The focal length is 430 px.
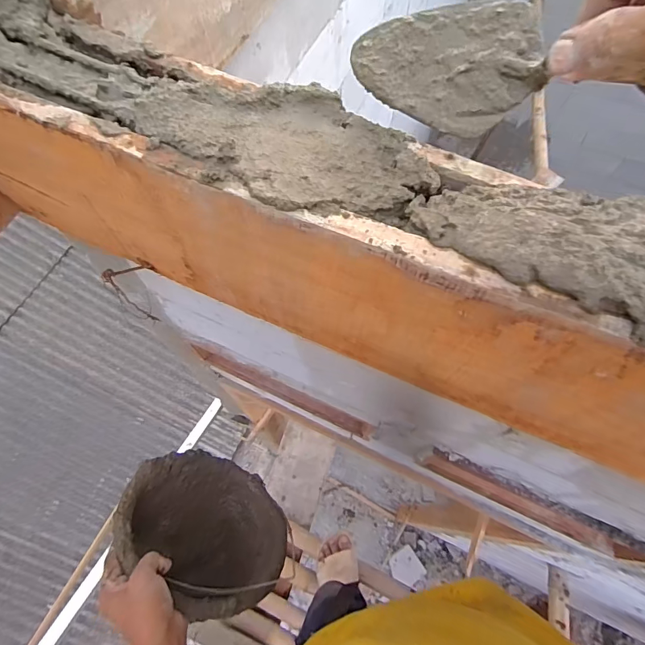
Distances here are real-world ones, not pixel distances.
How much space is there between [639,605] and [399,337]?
1717 mm

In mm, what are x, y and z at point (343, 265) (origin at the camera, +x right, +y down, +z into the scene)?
(15, -39, 293)

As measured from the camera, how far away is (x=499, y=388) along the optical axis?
1.156ft

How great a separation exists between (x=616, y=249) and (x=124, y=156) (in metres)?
0.325

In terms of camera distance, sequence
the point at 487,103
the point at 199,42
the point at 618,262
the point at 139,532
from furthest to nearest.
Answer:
the point at 139,532 > the point at 199,42 > the point at 487,103 > the point at 618,262

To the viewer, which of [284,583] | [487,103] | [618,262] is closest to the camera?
[618,262]

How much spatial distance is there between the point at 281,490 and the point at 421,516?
1.476 metres

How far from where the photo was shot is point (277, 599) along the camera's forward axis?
1.365 metres

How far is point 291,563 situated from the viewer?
4.586 feet

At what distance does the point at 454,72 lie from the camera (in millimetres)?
292

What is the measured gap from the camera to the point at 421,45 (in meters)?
0.306

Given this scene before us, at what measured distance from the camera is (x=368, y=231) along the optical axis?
0.266 m

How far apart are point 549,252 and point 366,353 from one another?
197mm

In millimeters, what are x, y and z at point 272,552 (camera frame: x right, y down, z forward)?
(-76, 350, 650)

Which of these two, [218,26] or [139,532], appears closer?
[218,26]

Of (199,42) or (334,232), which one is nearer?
(334,232)

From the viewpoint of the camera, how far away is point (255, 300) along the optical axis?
412 millimetres

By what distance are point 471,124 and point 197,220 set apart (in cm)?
21.1

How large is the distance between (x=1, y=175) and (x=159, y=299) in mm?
286

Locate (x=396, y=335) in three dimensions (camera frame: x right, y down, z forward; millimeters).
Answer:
(61, 11, 350)

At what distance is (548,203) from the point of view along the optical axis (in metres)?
0.279

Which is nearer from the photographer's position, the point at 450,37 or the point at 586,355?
the point at 586,355

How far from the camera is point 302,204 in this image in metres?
0.270
